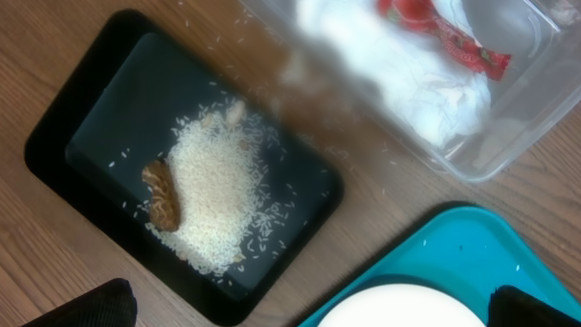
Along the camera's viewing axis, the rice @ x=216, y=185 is 14.9 in out.
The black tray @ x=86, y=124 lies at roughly 15.7 in from the camera.
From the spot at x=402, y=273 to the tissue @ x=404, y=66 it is 7.7 in.
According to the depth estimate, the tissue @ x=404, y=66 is 12.1 in from the camera.
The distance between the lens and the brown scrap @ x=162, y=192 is 14.6 in.
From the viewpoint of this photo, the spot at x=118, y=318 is 3.5 in away.
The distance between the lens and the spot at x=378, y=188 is 14.0 in.
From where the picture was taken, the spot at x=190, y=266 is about 15.3 in away.
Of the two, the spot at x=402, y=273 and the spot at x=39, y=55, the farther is the spot at x=39, y=55.
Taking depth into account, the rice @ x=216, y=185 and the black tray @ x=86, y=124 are 6.0 in apart.
